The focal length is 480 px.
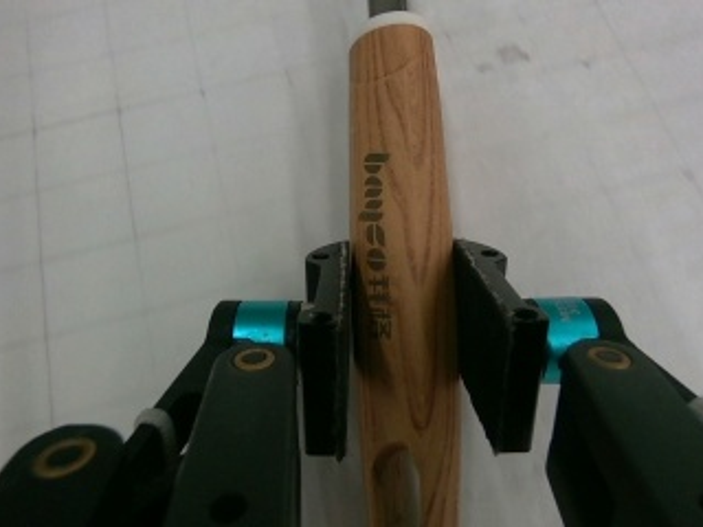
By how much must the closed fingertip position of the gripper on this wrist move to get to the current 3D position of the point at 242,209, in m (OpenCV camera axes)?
(-0.036, -0.020, 0.008)

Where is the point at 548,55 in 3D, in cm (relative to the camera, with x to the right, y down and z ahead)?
(5.6, -5.9, 13.5)

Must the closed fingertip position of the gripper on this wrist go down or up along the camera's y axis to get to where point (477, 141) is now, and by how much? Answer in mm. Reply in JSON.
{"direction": "up", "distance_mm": 39}

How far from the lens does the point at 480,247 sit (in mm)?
91

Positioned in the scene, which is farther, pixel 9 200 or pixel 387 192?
pixel 9 200

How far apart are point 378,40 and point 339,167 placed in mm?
33

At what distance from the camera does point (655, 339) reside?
0.110 m

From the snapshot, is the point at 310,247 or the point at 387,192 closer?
the point at 387,192

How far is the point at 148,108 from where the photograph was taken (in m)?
0.130

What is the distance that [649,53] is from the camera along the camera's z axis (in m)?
0.135

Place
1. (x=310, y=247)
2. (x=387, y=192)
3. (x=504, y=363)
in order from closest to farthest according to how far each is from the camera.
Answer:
(x=504, y=363)
(x=387, y=192)
(x=310, y=247)

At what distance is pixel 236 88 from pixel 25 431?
98mm

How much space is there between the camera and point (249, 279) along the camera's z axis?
4.51 inches

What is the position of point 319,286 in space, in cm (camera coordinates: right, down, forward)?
(-0.5, 0.4, 7.8)

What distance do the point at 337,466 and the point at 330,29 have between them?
0.384 feet

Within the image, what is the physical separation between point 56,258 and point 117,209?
0.019 meters

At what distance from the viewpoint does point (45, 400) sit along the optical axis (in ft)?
0.348

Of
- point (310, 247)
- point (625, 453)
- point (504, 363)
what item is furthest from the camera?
point (310, 247)

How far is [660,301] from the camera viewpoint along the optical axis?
0.369ft

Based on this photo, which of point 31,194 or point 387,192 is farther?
point 31,194

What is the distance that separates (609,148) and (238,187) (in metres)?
0.098

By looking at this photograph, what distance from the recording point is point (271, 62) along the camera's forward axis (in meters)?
0.135

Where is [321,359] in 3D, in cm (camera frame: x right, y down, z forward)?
(-0.4, 1.4, 6.9)

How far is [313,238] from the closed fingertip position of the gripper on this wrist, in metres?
0.023

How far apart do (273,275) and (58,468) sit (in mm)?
70

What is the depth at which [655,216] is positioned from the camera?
0.392 feet

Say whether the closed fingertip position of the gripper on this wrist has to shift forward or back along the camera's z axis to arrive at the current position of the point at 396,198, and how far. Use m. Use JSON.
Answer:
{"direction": "back", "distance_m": 0.019}
